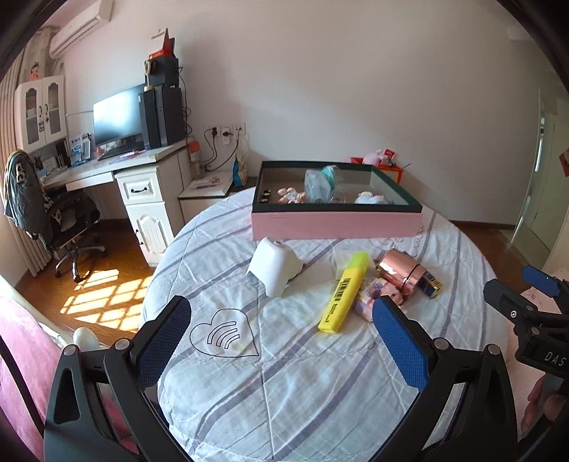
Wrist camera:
### Find the distance between the bed at 292,372 and the camera. Round it.
16 cm

### Find the distance between the point at 360,370 and the camera. Round it.
15 cm

### Find the distance between the point at 228,371 and the camera. Round it.
16 cm

### Find the distance between the point at 264,73 and the camera. Round it.
112 cm

### Find the distance between the wooden floor at 117,256 and the camera. Round it.
136 cm

